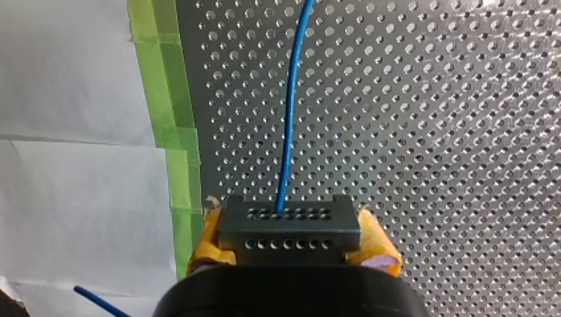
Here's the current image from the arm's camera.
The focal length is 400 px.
- How far is the spot at pixel [240, 54] from me, looking through this camera (m)? Format: JSON
- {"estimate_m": 0.419}
- how about the perforated counter at [429, 132], is it farther than 0.2 metres from the camera
Format: JSON
- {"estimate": true}
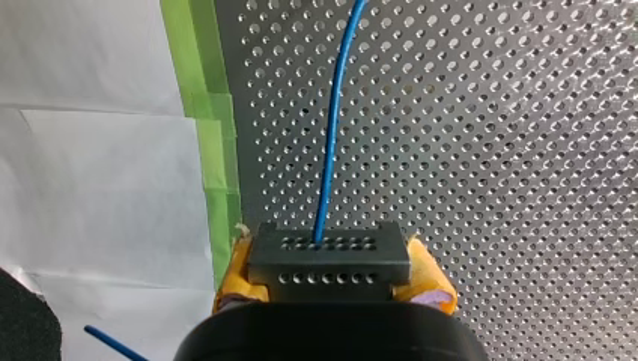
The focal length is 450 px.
- How far is the spot at pixel [152, 103] from me, looking through this camera (m)? Format: JSON
- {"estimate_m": 0.464}
- how about the spot at pixel [29, 309], is it farther than 0.9 metres from the camera
Format: JSON
- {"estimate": false}
